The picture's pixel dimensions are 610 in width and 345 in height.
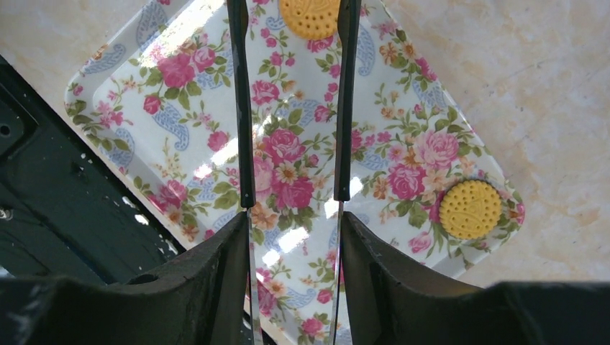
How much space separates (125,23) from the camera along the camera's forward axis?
216 millimetres

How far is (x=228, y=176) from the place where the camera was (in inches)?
9.32

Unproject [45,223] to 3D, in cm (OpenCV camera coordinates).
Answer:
(-20.2, 3.8, 23.9)

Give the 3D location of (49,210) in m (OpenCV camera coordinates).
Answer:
(-0.198, 0.028, 0.238)

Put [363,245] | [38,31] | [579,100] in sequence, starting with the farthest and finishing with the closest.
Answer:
[579,100] > [38,31] > [363,245]

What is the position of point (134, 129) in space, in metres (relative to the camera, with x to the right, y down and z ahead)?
(-0.126, -0.033, 0.228)

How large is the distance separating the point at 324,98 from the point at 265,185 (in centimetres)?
7.9

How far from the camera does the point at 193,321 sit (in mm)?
63

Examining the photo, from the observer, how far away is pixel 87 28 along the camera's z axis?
8.50 inches

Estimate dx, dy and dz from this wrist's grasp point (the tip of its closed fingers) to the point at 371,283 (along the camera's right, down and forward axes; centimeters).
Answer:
(2.1, 0.8, -6.8)

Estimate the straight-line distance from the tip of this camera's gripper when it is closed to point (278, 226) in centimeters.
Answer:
10.2

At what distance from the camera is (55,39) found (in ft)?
0.712

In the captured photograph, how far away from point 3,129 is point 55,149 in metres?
0.033

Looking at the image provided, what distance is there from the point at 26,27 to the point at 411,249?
1.076 feet

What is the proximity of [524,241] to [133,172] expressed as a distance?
317mm

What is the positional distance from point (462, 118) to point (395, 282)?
0.186m

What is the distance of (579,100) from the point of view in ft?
0.773

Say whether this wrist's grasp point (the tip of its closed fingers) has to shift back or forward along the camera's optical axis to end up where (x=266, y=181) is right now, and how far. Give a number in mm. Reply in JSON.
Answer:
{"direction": "forward", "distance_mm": 89}

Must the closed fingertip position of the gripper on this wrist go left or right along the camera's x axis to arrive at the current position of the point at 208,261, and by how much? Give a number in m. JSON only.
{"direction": "left", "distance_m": 0.023}

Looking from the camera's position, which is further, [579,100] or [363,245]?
[579,100]

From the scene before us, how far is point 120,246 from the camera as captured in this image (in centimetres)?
24.7

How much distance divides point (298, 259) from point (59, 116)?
0.702 ft

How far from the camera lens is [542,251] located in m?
0.262

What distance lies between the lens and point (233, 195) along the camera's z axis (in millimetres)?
240

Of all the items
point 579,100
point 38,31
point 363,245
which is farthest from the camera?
point 579,100

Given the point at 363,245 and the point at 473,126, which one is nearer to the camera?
the point at 363,245
